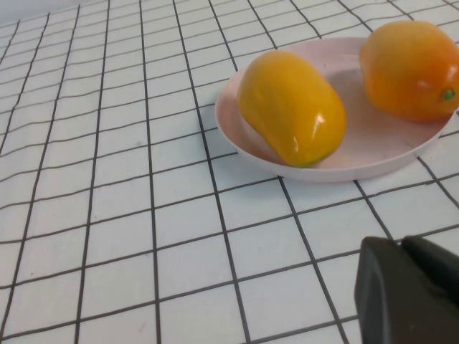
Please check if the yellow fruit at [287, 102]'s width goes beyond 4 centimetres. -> Yes
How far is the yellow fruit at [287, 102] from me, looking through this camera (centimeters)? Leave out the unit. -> 28.9
